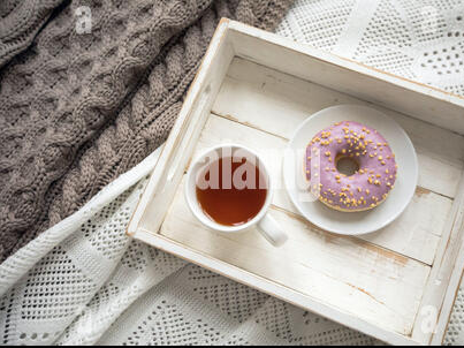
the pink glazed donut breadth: 0.09 meters
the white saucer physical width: 0.14 meters
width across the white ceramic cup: 0.09 meters
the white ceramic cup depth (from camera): 0.51 meters
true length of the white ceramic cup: 0.12 meters
